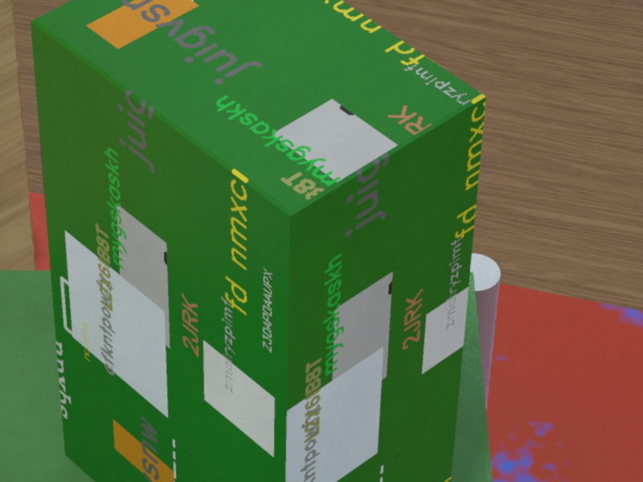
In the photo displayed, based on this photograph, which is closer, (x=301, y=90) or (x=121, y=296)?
(x=301, y=90)

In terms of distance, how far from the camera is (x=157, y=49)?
1.909 ft

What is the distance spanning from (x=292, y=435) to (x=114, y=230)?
0.236 ft

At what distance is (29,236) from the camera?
86.6 cm

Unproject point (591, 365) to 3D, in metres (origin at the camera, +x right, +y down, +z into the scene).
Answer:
(0.124, 0.057, 1.074)

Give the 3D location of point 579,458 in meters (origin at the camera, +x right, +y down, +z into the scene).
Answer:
(0.114, 0.096, 1.033)

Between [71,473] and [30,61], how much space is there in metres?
1.68

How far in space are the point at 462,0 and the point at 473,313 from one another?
5.589ft

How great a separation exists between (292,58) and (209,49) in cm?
2.1

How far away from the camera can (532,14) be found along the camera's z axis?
7.925 feet

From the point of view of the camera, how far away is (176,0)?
597 millimetres

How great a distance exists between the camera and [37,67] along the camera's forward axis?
23.58 inches

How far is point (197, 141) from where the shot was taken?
55.7 cm

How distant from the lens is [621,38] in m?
2.39

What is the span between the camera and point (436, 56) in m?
2.36

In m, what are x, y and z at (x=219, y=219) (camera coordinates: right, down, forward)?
(-0.025, -0.005, 0.565)

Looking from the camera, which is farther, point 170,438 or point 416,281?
point 170,438

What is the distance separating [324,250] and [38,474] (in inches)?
7.01

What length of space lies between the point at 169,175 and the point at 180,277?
3.3cm

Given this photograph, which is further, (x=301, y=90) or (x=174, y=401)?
(x=174, y=401)

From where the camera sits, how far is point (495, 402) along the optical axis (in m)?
1.06
